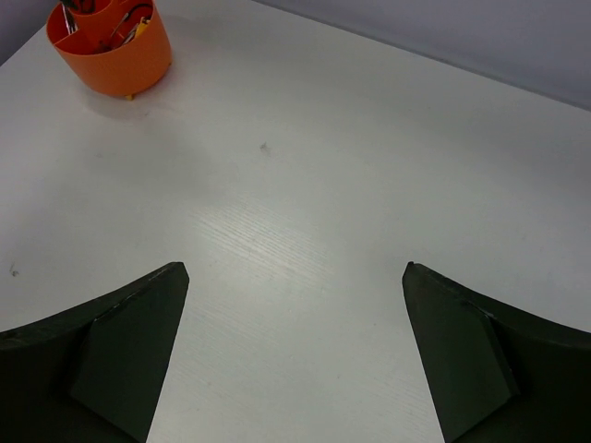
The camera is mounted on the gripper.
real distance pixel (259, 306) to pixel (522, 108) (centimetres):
45.4
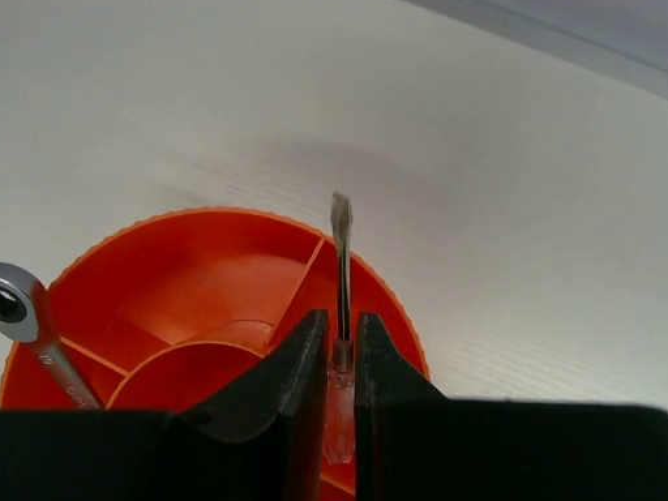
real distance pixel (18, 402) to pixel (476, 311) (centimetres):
21.1
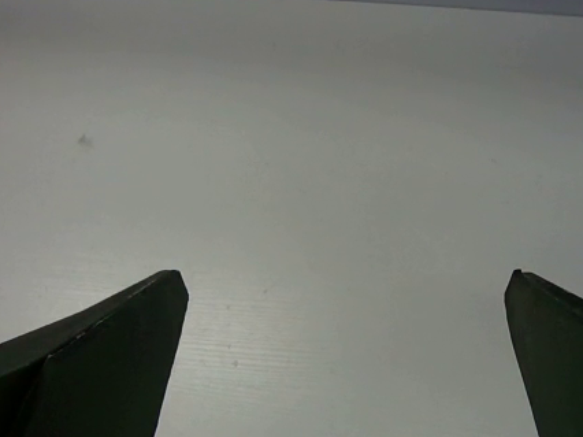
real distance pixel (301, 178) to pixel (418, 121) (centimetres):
14.2
